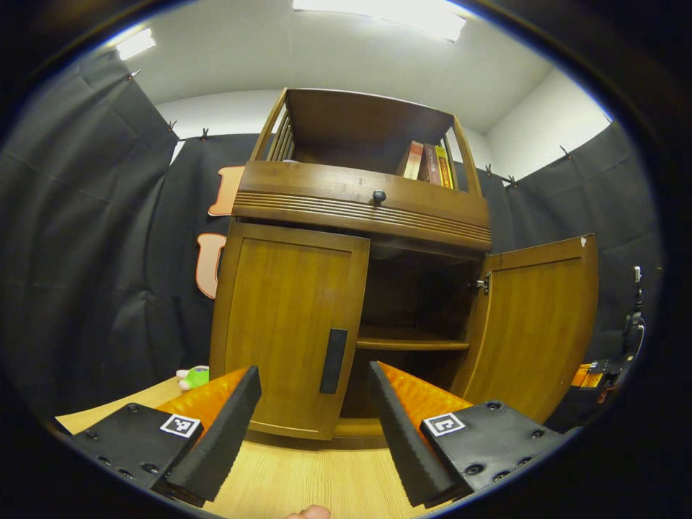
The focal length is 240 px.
Q1. If you stretched a string from the spot at pixel (181, 171) straight to the spot at pixel (386, 270), how long would it be? Answer in cm.
A1. 116.0

Q2. Relative to the spot at pixel (439, 298), how far back does the spot at pixel (181, 171) sit? Answer in cm.
A2. 26.1

Q3. Which is nearer to the camera, would you say: the spot at pixel (269, 228) or the spot at pixel (187, 138)?
A3. spot at pixel (269, 228)

Q4. Which is farther from the spot the photo was taken from, the spot at pixel (386, 270) or the spot at pixel (267, 282)?
A4. spot at pixel (386, 270)

Q5. Tell me the distance from the viewpoint to the spot at pixel (356, 280). Answer in cm.
A5. 42.4

